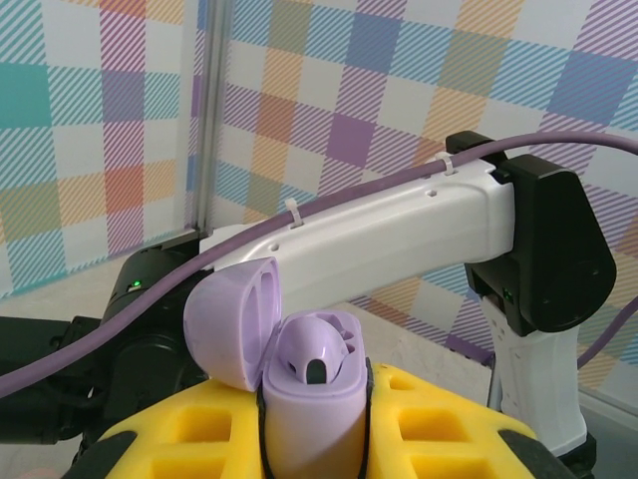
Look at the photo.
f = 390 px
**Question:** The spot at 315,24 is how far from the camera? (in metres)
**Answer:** The camera is separated from the spot at 315,24 by 0.735 m.

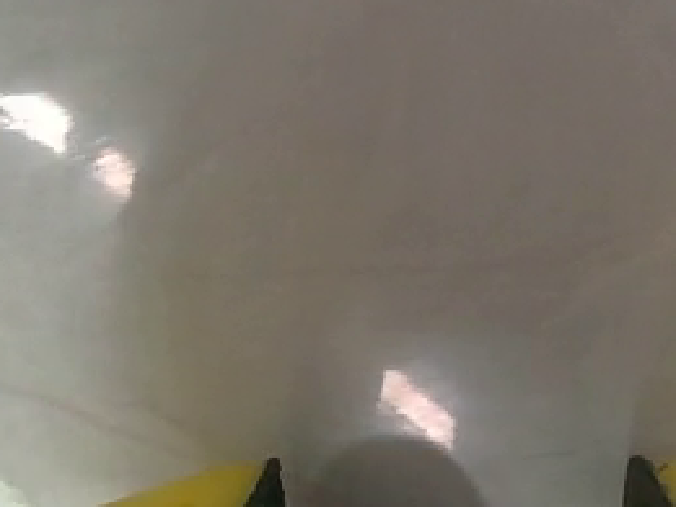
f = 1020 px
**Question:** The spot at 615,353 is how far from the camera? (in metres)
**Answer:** The camera is separated from the spot at 615,353 by 0.088 m.

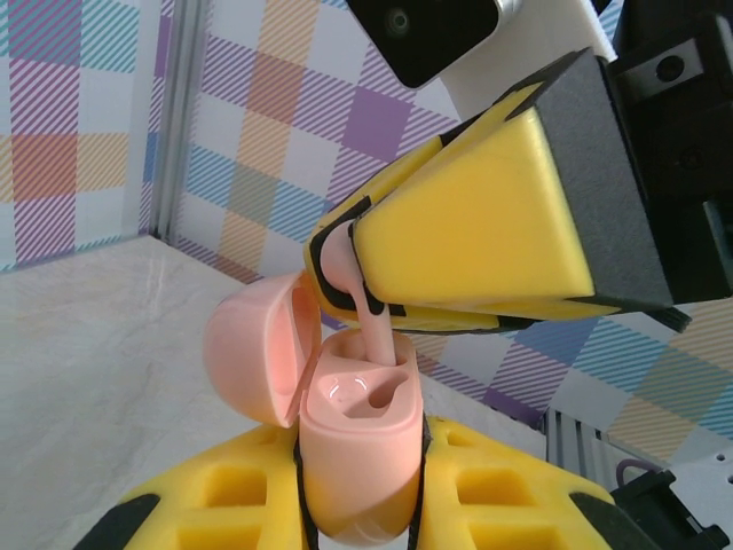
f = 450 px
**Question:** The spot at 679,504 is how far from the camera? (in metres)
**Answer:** The camera is separated from the spot at 679,504 by 0.321 m.

